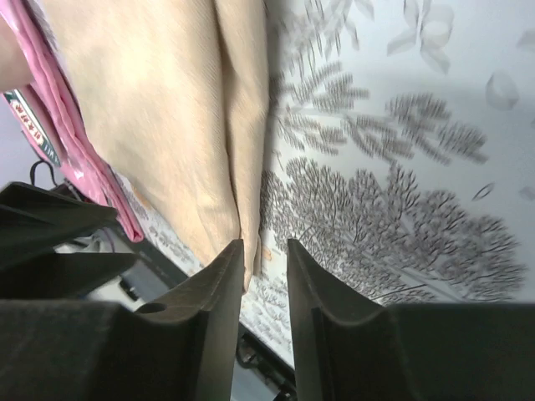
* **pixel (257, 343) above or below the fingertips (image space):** Below.
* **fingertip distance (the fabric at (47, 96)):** 33.4 cm.
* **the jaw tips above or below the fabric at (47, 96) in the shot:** Below.
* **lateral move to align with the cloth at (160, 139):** Left by 7.9 cm.
